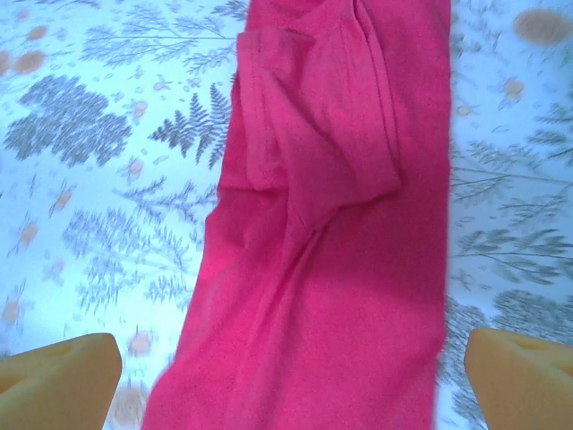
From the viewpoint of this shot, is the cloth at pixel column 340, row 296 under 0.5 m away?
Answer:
Yes
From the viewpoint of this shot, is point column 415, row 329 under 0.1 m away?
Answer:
No
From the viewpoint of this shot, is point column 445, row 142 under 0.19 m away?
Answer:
No
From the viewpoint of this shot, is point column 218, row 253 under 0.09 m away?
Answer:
No
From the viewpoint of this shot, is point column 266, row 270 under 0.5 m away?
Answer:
Yes
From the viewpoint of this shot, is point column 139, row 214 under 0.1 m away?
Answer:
No
